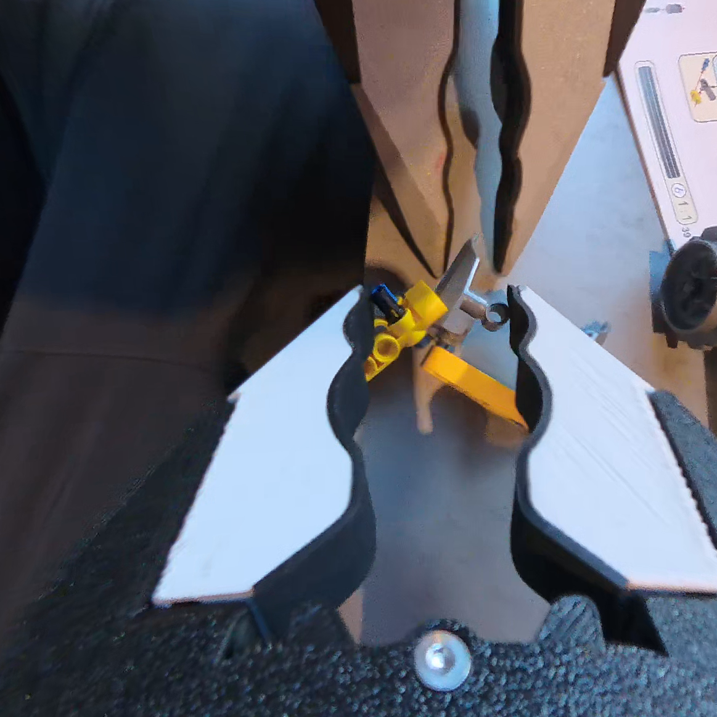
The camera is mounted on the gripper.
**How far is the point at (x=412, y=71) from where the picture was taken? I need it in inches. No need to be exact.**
5

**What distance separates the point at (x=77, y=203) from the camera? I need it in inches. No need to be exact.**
11

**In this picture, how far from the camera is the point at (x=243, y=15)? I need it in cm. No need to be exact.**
29

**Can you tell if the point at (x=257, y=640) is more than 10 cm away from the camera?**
No

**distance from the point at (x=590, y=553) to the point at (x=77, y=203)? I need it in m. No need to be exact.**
0.28

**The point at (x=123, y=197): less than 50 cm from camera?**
Yes

